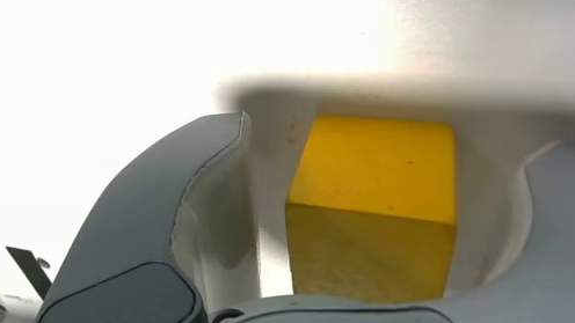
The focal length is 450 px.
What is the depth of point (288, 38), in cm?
12.9
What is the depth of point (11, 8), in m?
0.154
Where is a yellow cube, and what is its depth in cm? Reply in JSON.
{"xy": [372, 193], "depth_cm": 11.1}
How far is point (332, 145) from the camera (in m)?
0.127
